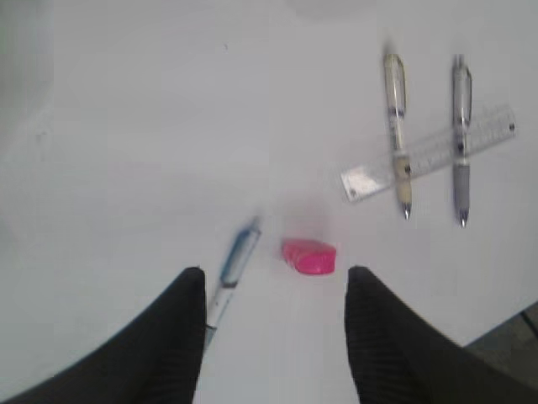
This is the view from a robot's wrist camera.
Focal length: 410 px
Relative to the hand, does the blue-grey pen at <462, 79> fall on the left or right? Right.
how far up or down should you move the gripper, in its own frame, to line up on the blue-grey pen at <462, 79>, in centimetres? Shift 3 centimetres up.
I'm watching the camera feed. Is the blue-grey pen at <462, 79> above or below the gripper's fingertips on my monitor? The blue-grey pen at <462, 79> appears above the gripper's fingertips in the photo.
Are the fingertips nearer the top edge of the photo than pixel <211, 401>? Yes.
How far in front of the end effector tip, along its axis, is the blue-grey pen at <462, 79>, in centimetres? Roughly 25 centimetres ahead of the tips.
